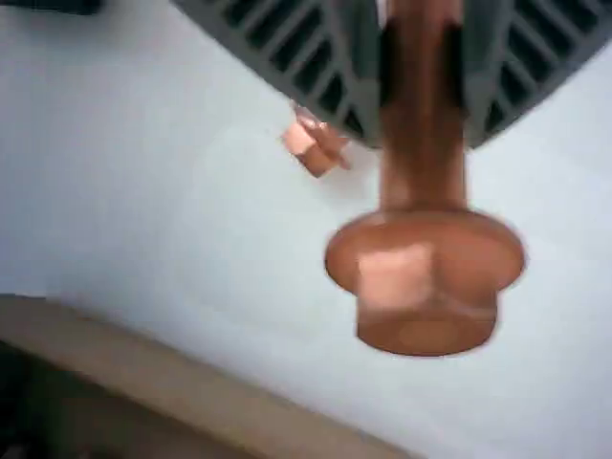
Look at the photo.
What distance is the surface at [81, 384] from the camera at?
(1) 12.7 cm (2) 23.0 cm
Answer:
(2)
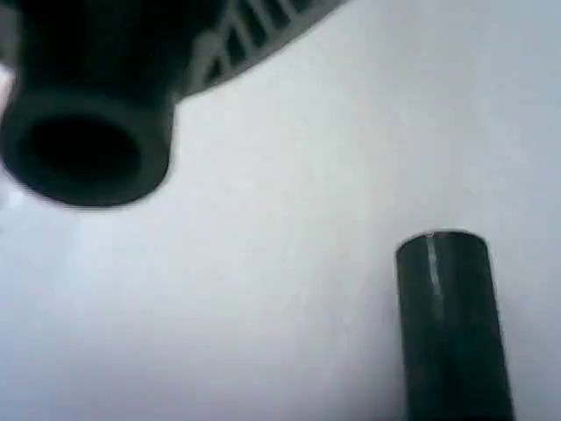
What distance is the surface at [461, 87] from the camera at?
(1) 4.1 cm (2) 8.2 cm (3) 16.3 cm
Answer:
(3)
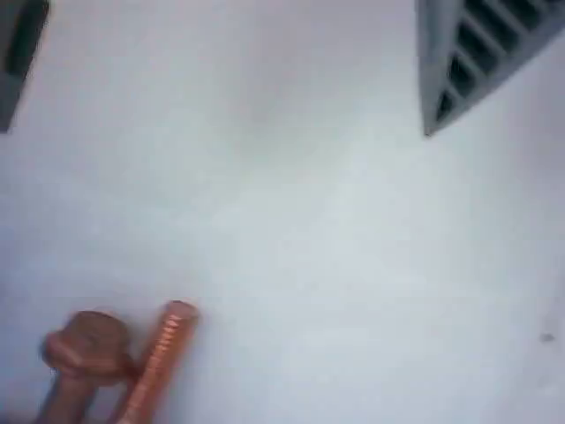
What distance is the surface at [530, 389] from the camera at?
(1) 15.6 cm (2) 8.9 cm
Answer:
(1)
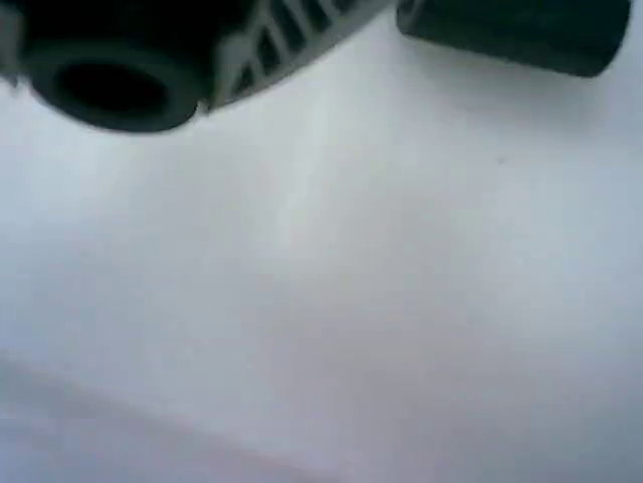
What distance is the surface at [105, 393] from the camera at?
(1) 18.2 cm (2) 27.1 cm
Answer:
(1)
